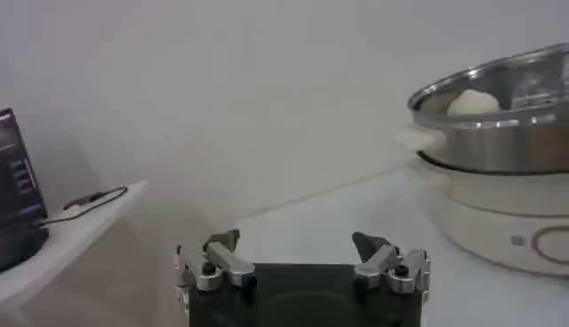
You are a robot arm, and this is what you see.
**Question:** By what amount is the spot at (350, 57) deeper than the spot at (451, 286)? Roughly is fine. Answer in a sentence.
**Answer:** I'd say 274 millimeters.

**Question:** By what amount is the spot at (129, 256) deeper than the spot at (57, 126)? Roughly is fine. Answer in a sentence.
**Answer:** I'd say 136 millimeters.

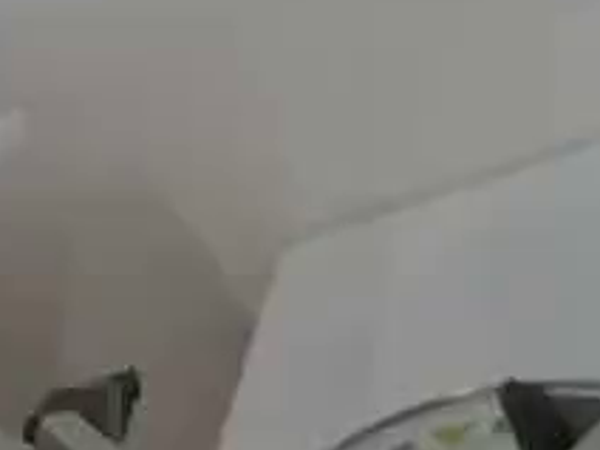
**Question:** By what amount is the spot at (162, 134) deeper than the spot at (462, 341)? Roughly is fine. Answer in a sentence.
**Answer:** I'd say 236 millimeters.

